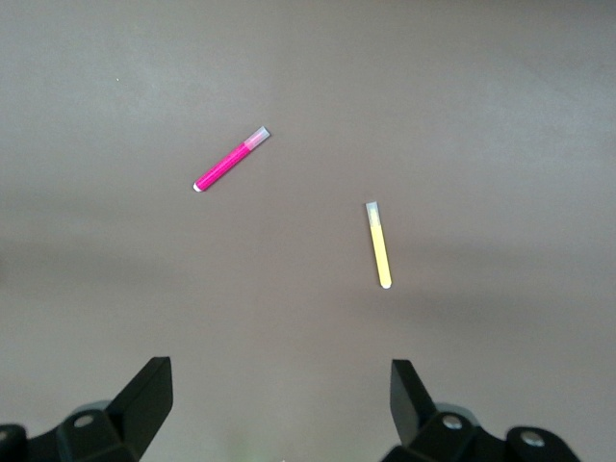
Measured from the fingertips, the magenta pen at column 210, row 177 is 16.3 in away.
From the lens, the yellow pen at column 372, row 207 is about 21.4 in away.
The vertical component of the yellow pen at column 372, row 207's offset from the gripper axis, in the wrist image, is 2.0 in up.
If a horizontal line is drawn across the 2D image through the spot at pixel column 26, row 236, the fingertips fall below it.
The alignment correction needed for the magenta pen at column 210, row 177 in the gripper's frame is 5.1 in left and 3.7 in up.
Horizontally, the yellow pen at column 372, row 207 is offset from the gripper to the right.
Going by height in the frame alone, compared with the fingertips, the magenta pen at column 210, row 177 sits higher.
